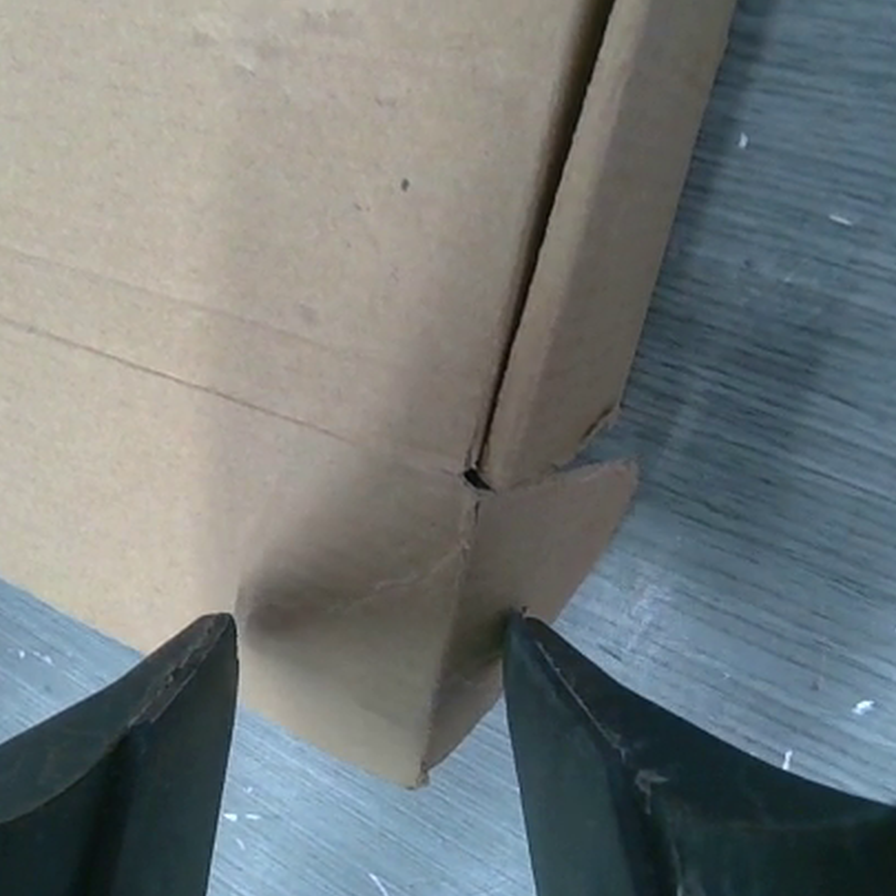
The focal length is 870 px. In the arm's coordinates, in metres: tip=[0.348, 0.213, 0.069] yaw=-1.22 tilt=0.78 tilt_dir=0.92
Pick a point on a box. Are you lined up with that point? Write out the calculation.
Box: pixel (198, 297)
Going straight down, the gripper lands at: (362, 627)
Gap right in the image ≈ -0.021 m
Gap up in the image ≈ 0.054 m
Image right, in the arm's axes = (cos(yaw), sin(yaw)) = (cos(-1.22), sin(-1.22)) = (0.344, -0.939)
Image up, in the arm's axes = (-sin(yaw), cos(yaw)) = (0.939, 0.344)
Move = gap right × image right + gap up × image up = -0.021 × (0.344, -0.939) + 0.054 × (0.939, 0.344) = (0.043, 0.038) m
Goal = tip + move = (0.348, 0.213) + (0.043, 0.038) = (0.391, 0.251) m
Length of the move = √(0.043² + 0.038²) = 0.057 m
Lined up (within 0.02 m)? 0.057 ≥ 0.02, so no
